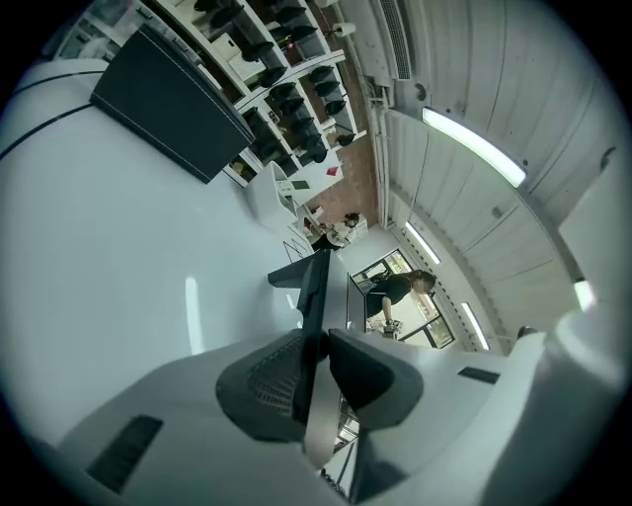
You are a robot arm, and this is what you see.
**what depth is the spot at pixel 178,232 at**
About 0.12 m.

**what depth is the spot at pixel 434,189 at**
About 2.17 m.

**what depth is the spot at pixel 178,285 at**
About 0.10 m.

**what depth is the spot at pixel 378,198 at**
About 3.92 m.

